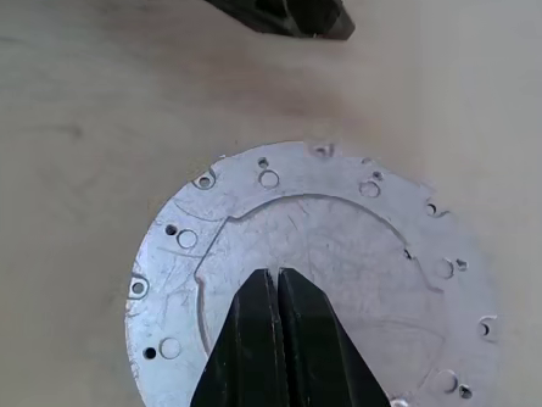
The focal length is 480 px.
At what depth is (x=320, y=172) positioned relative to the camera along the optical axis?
123 mm

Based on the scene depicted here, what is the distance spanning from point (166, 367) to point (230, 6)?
11.0 cm

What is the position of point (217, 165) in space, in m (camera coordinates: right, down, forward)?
(-0.014, -0.010, 0.121)

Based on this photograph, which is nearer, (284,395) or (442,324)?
(284,395)

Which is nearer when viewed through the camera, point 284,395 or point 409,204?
point 284,395

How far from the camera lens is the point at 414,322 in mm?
112

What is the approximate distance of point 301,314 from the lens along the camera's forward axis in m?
0.078

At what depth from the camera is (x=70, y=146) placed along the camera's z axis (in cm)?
18.8

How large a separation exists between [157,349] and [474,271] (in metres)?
0.076

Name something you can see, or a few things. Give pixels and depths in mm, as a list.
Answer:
- lid (359, 245): 117 mm

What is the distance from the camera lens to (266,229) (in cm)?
11.6

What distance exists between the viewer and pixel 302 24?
15.9cm

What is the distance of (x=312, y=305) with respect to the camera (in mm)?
82

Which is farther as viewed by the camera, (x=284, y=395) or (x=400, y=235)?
(x=400, y=235)

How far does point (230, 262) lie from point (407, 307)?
0.042 meters

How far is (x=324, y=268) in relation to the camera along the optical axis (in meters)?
0.114

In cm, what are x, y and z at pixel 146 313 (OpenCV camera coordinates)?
(-2.8, 2.5, 10.6)
